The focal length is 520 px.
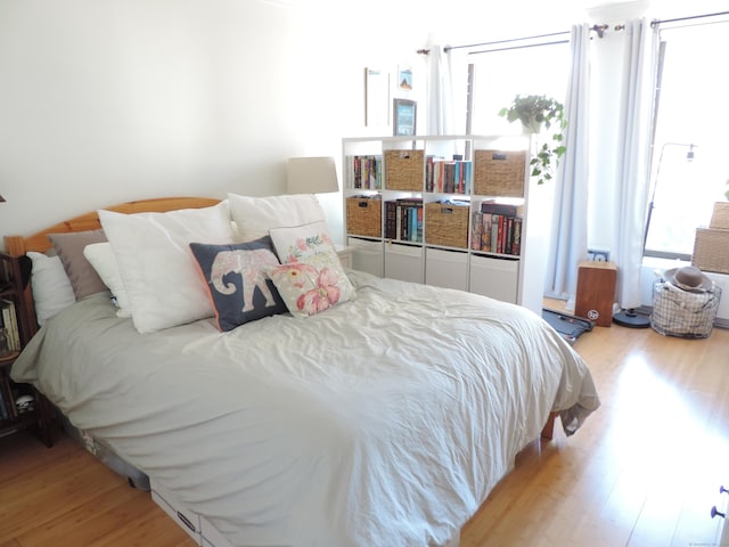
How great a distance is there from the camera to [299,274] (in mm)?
2182

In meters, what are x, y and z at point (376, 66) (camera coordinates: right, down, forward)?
(0.09, -1.63, 4.10)

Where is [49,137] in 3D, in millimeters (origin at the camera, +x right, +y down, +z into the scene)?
(-1458, -630, 2406)

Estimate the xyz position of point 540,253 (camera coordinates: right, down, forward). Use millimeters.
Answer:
(1103, -125, 3258)

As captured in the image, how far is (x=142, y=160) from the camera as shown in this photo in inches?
109

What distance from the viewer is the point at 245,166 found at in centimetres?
329

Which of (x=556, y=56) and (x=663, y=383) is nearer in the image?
(x=663, y=383)

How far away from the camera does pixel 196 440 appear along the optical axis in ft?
4.96

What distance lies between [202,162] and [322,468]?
7.49 feet

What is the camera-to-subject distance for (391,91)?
4.32 metres

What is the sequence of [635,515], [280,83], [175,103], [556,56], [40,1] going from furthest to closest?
[556,56]
[280,83]
[175,103]
[40,1]
[635,515]

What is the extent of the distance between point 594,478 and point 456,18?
3.48 meters

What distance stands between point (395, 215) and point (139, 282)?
1.91 metres

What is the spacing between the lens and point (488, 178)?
10.1 feet

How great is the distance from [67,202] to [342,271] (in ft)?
4.51

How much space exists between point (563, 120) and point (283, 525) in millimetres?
2740

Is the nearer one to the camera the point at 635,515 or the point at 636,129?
the point at 635,515

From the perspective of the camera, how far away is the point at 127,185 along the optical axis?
2.71 metres

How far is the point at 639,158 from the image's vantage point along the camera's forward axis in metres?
3.77

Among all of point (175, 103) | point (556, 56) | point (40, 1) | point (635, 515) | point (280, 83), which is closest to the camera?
point (635, 515)

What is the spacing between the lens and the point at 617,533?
1775 mm

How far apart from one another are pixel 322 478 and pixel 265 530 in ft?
0.70

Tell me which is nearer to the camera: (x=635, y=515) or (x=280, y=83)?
(x=635, y=515)
